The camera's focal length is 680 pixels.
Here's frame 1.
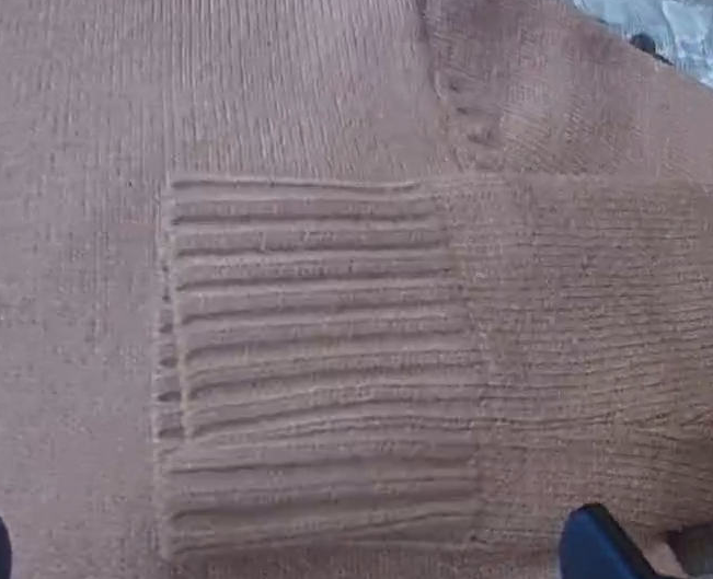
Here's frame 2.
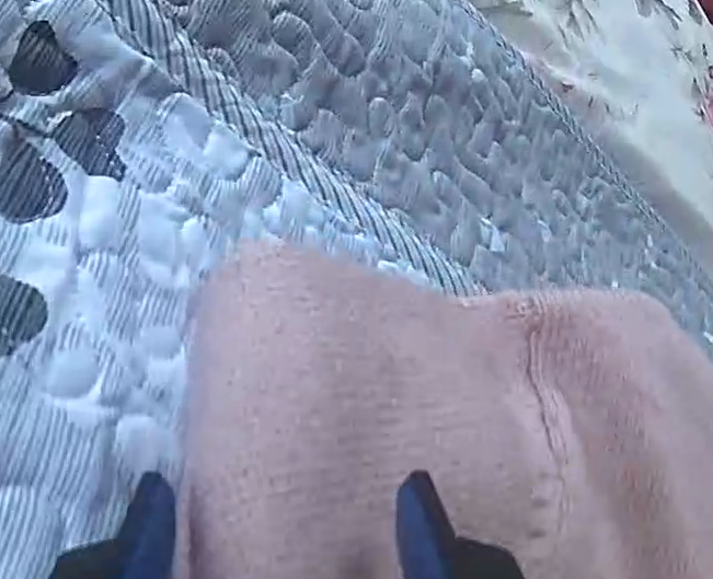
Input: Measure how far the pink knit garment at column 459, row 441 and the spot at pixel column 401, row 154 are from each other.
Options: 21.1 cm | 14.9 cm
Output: 14.9 cm
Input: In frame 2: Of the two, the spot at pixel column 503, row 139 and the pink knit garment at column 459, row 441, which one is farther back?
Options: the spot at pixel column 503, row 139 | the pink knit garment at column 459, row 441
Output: the spot at pixel column 503, row 139
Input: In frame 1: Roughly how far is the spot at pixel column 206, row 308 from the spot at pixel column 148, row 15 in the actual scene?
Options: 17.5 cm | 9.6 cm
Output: 9.6 cm
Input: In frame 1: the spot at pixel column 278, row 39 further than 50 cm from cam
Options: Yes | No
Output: No
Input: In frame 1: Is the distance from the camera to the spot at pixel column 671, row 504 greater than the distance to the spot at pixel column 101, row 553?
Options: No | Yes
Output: Yes
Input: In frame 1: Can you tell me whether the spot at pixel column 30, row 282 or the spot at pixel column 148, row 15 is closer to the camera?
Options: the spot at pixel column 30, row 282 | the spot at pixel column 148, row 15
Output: the spot at pixel column 30, row 282
